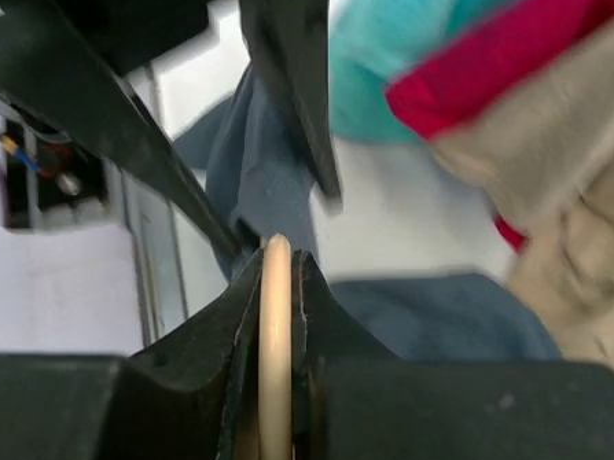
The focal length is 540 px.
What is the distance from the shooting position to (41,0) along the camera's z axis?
110mm

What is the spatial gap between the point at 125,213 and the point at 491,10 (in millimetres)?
384

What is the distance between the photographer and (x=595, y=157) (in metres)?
0.334

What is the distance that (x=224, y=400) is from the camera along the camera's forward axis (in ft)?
0.238

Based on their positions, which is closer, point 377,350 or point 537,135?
point 377,350

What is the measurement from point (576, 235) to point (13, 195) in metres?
0.538

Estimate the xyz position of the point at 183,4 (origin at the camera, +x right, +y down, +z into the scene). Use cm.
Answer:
(-3.8, -7.0, 16.2)

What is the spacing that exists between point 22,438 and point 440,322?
1.589 feet

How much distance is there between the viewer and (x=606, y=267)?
1.513 feet

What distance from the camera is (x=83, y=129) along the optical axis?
0.141 metres

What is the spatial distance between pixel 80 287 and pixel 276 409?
18.32 inches

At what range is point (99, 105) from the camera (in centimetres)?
13.8

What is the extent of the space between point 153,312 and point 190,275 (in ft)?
0.159

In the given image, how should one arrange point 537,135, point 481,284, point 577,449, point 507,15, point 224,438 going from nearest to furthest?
point 577,449 < point 224,438 < point 507,15 < point 537,135 < point 481,284

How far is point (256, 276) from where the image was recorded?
0.398 feet

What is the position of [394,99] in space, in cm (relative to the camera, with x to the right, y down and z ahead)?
(6.7, -10.0, 40.8)

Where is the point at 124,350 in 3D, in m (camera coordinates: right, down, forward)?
(-0.165, 0.109, 0.491)

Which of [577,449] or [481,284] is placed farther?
[481,284]

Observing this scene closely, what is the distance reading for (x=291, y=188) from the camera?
19.3 centimetres

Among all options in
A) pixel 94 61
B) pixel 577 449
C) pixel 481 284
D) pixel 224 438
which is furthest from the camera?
pixel 481 284

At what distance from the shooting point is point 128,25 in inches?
6.08

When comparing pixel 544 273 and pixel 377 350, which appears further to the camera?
pixel 544 273

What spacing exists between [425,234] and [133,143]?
41.0cm
